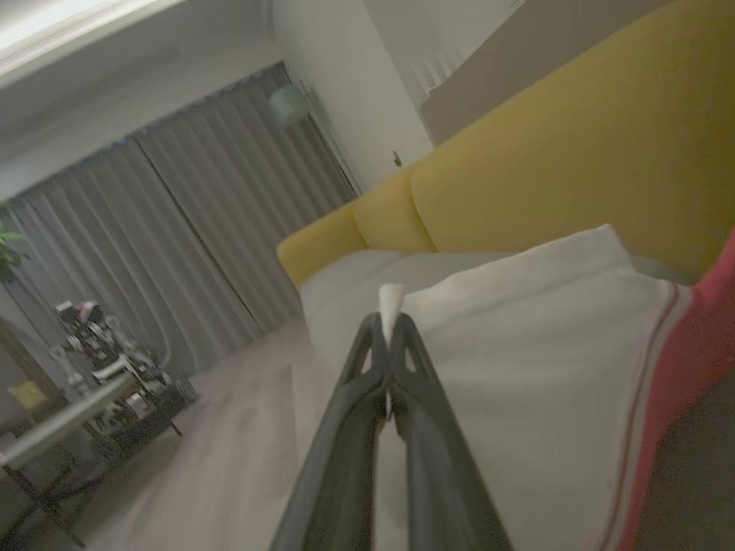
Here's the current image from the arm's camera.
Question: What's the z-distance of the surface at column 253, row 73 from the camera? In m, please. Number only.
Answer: 3.15

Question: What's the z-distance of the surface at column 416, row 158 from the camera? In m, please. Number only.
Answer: 1.97

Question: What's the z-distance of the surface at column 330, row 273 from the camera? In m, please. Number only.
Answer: 2.10

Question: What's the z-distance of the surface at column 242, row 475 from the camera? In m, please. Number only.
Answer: 1.34

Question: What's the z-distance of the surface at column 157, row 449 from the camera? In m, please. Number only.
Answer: 2.08

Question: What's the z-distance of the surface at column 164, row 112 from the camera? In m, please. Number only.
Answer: 3.04

